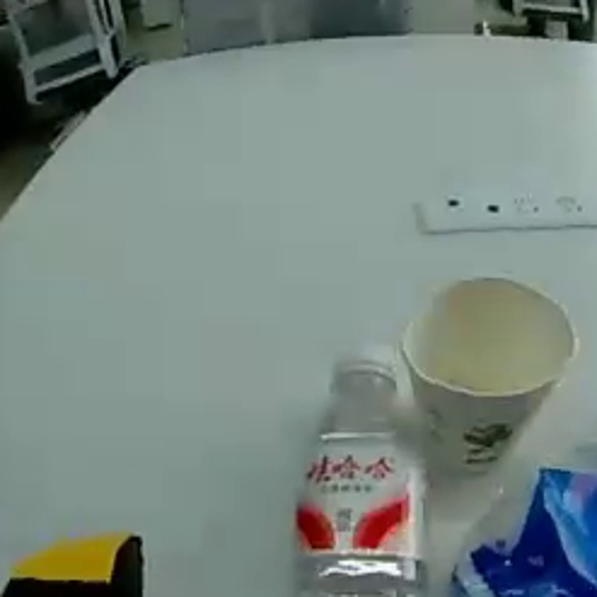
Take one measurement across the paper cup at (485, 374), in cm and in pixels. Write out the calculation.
Actual size ≈ 6.4 cm
Edges: (413, 320), (533, 410)
Size in pixels = √((533 − 413)² + (410 − 320)²) = 150 px
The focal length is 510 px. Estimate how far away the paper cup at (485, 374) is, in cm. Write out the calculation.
Depth = focal length × actual size ÷ size in pixels = 510 × 6.4 ÷ 150 = 21.8 cm
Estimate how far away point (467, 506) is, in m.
0.23
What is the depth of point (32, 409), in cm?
27.9
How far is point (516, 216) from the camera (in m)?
0.40
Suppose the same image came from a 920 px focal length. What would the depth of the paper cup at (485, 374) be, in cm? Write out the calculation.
Depth = focal length × actual size ÷ size in pixels = 920 × 6.4 ÷ 150 = 39.3 cm
